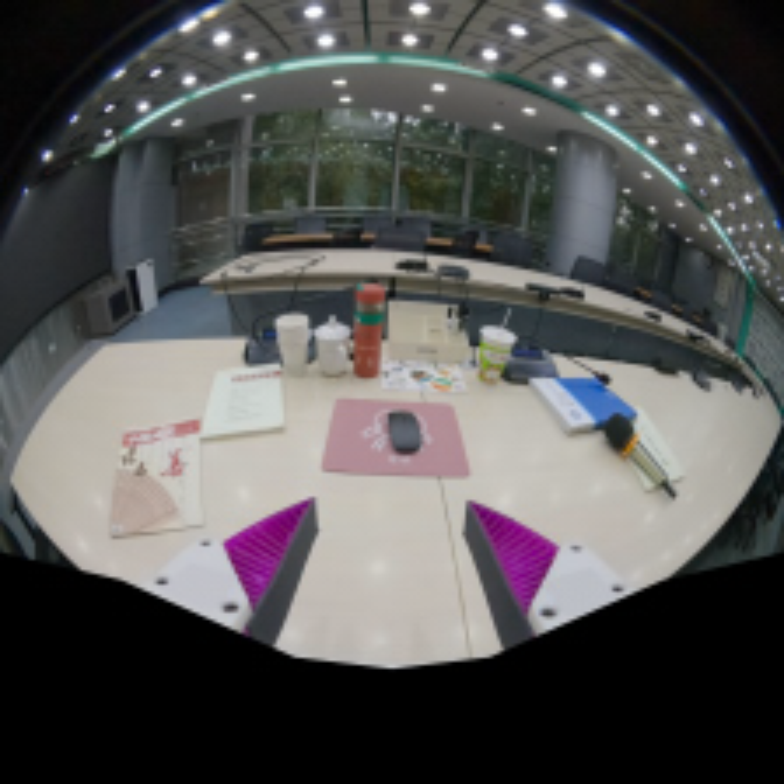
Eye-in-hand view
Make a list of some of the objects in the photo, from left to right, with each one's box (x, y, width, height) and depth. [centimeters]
1. red and white booklet: [108, 420, 95, 119], 41.5 cm
2. white notebook: [200, 364, 84, 74], 62.3 cm
3. white lidded mug: [276, 315, 36, 59], 66.1 cm
4. white lidded mug: [315, 315, 35, 59], 68.4 cm
5. pink mouse pad: [322, 399, 147, 77], 56.4 cm
6. red bottle: [354, 284, 31, 94], 66.9 cm
7. sticker sheet: [382, 360, 84, 32], 77.3 cm
8. black computer mouse: [388, 410, 32, 45], 58.3 cm
9. beige box: [388, 301, 81, 63], 86.1 cm
10. green and white cup: [480, 326, 38, 59], 69.4 cm
11. blue book: [528, 378, 109, 56], 68.3 cm
12. black and gold microphone: [606, 413, 70, 84], 54.6 cm

